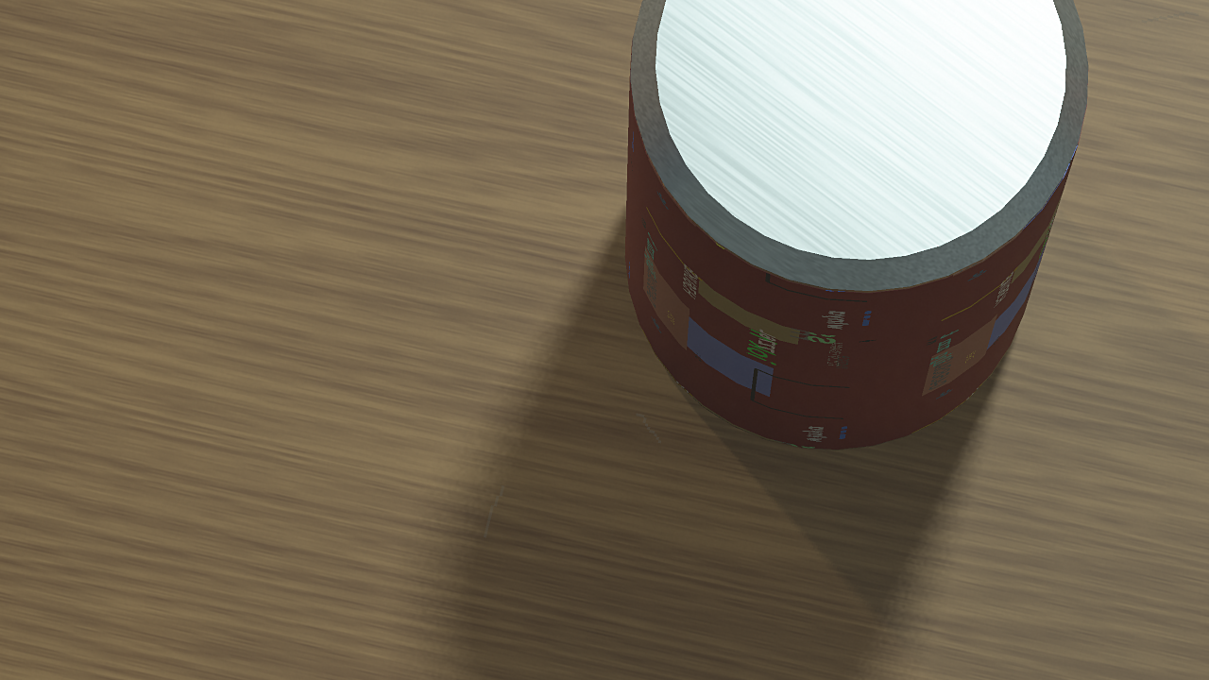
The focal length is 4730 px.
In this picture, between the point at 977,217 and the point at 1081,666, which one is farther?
the point at 1081,666

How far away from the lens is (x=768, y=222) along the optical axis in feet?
2.470

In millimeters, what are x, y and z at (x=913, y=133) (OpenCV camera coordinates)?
(49, -33, 757)

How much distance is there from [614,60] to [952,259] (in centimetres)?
13.9

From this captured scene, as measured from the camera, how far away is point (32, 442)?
85.6 centimetres

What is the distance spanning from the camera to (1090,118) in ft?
2.866

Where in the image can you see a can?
(843,201)

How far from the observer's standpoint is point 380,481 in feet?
2.803

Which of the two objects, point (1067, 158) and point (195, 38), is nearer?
point (1067, 158)

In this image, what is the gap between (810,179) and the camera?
2.476 ft

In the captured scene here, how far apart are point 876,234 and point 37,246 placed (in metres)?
0.186

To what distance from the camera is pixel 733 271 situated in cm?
76.5

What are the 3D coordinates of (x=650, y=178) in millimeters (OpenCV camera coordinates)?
(7, -26, 769)

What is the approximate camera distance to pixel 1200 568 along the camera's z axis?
2.791 feet

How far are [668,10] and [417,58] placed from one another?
0.402 feet

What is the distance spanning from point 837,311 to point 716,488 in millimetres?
96

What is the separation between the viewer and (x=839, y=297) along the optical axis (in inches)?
29.86
